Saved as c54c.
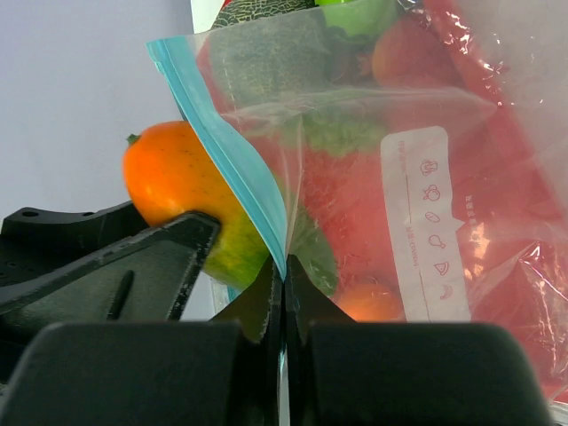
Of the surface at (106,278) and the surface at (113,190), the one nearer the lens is the surface at (106,278).
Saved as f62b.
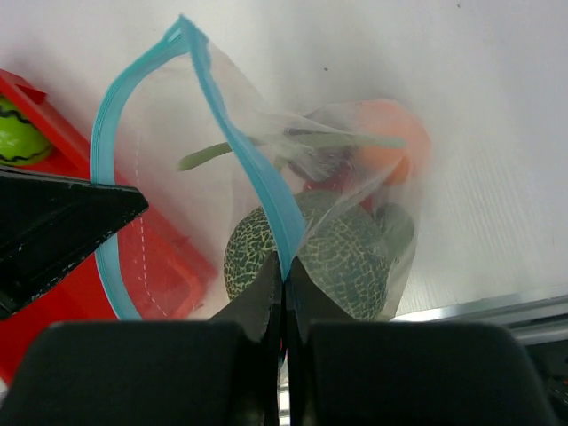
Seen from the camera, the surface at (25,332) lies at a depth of 47.6 centimeters.
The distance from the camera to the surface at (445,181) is 35.4 centimeters.
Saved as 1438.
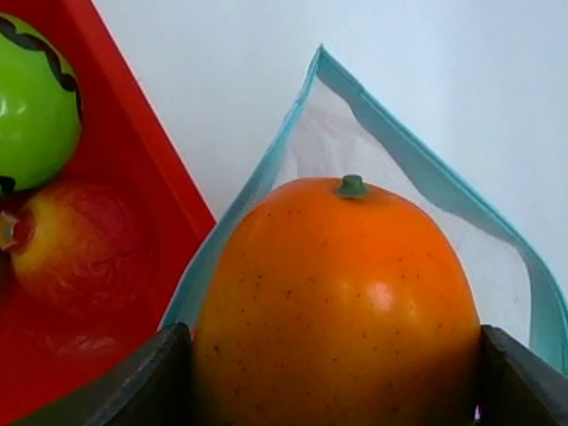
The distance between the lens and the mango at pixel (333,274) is 11.7 centimeters.
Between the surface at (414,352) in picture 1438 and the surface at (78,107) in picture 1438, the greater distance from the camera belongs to the surface at (78,107) in picture 1438.
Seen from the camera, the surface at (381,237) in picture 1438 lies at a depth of 12.3 centimeters.
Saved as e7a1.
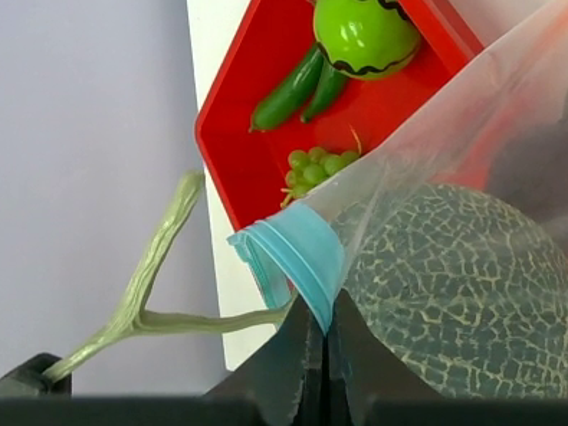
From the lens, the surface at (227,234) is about 73.0 centimeters away.
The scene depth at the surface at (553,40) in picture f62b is 32.4 centimeters.
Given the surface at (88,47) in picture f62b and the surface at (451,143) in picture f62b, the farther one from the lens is the surface at (88,47) in picture f62b.
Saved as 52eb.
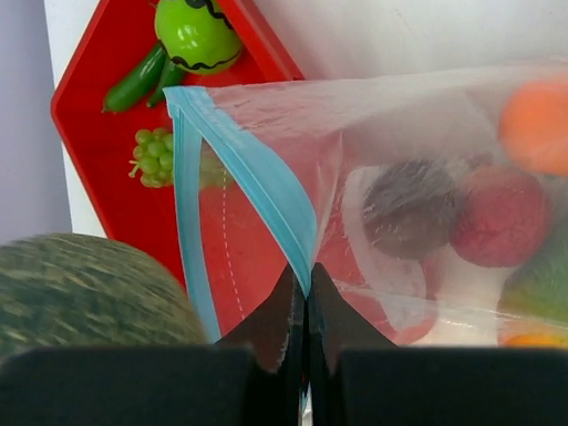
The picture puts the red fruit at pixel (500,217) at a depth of 30.2 centimeters.
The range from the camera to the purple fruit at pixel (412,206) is 32.4 centimeters.
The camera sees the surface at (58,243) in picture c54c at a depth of 19.2 centimeters.
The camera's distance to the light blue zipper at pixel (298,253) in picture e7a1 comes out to 13.5 centimeters.
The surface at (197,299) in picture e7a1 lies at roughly 80.1 centimeters from the camera.
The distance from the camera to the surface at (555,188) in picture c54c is 25.0 centimeters.
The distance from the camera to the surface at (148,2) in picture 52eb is 46.0 centimeters.
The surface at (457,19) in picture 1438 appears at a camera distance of 56.2 centimeters.
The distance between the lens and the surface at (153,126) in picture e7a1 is 78.3 centimeters.
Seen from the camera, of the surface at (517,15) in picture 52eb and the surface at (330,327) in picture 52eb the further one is the surface at (517,15) in picture 52eb.
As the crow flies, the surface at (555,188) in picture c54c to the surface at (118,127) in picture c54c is 59.7 centimeters.
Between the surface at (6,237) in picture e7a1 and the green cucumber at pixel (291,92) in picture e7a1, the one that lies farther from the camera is the surface at (6,237) in picture e7a1.
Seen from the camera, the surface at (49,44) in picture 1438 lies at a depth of 31.0 centimeters.
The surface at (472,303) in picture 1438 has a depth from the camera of 13.3 centimeters.
